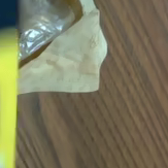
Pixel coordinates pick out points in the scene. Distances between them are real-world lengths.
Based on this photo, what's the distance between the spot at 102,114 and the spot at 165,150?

About 0.071 m.

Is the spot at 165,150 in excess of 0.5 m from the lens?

No.

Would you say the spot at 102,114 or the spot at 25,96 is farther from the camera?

The spot at 102,114.

